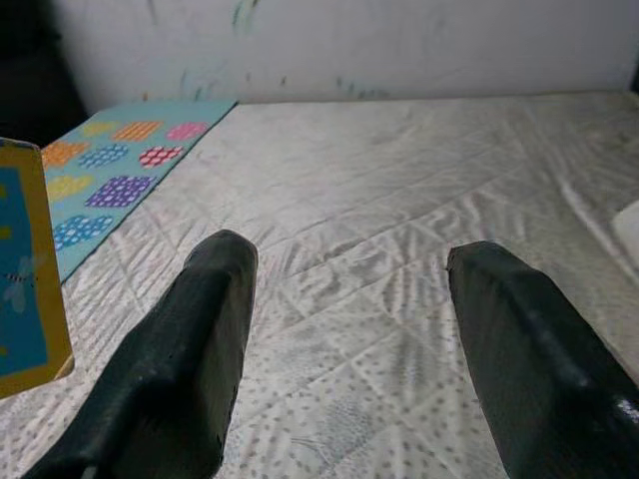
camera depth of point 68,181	101.6 centimeters
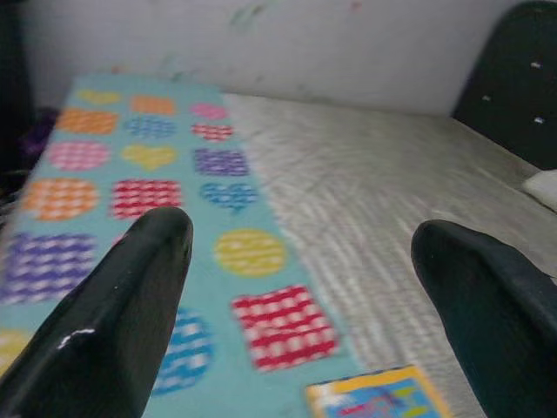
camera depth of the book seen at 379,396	45.1 centimeters
